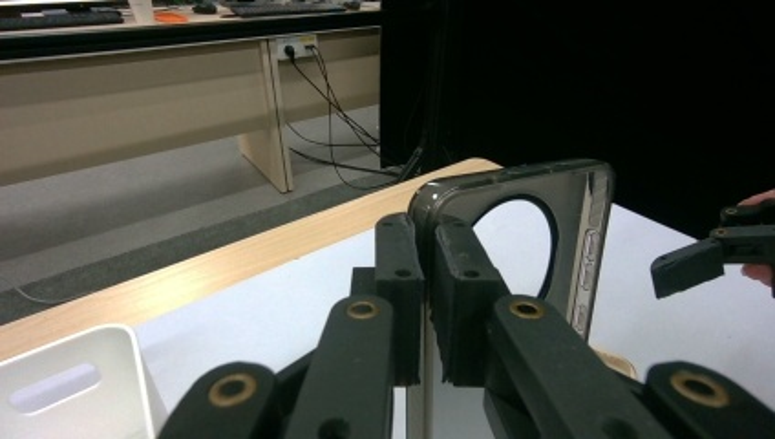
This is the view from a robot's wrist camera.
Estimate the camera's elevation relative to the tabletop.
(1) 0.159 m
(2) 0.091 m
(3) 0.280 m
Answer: (3)
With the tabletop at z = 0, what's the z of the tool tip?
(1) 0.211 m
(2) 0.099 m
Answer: (1)
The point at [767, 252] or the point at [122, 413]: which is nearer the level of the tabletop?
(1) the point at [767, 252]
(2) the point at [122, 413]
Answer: (2)
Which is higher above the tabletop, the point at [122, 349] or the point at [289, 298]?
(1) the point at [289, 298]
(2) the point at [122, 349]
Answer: (2)
